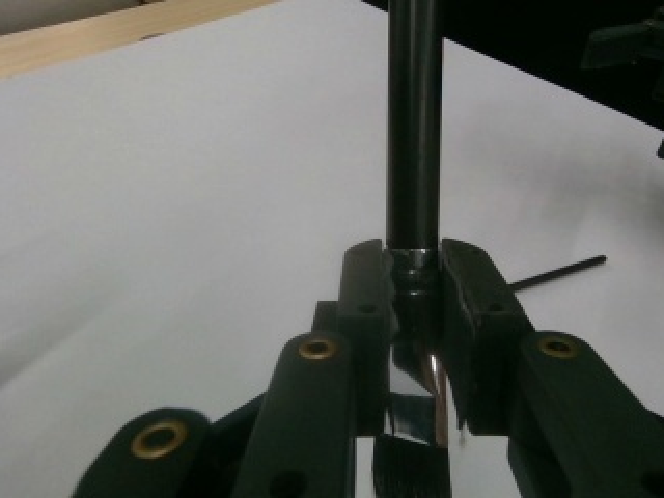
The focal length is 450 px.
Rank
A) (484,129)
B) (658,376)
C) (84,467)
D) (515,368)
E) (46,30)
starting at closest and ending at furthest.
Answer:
(515,368)
(84,467)
(658,376)
(484,129)
(46,30)

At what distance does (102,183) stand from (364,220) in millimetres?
163

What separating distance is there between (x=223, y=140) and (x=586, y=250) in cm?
27.6

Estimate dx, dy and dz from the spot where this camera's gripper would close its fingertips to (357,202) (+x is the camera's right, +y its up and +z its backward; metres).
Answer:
(-0.001, 0.040, -0.199)

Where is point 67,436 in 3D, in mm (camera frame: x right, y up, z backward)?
(-105, -75, -188)

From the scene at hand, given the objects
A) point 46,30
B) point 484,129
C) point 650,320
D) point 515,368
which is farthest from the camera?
point 46,30

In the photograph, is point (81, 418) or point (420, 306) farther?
point (81, 418)

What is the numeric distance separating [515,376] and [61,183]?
290 mm

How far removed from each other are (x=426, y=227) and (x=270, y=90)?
1.127 feet

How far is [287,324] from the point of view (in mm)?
237

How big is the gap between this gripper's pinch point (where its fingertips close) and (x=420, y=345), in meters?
0.03

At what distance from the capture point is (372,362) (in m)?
0.07

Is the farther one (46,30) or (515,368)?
(46,30)

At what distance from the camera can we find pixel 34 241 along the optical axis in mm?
250

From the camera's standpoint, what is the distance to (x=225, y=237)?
0.892 feet

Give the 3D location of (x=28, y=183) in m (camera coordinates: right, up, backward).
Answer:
(-0.177, 0.038, -0.278)

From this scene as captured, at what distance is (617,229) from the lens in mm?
334

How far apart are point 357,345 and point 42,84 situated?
1.227ft

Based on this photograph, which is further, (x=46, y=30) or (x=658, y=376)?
(x=46, y=30)

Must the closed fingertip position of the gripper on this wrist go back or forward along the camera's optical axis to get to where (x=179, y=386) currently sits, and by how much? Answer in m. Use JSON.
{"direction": "forward", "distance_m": 0.095}

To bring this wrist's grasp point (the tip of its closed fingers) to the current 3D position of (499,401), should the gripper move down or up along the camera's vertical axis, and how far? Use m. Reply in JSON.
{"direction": "down", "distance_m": 0.019}

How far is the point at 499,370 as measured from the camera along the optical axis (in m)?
0.07

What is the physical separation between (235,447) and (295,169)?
27.3cm

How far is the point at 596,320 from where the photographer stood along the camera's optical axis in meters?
0.27

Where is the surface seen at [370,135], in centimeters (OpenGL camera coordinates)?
(3.2, 9.3, -36.9)

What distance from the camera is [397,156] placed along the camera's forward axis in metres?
0.08

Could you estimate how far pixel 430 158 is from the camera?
8.1cm
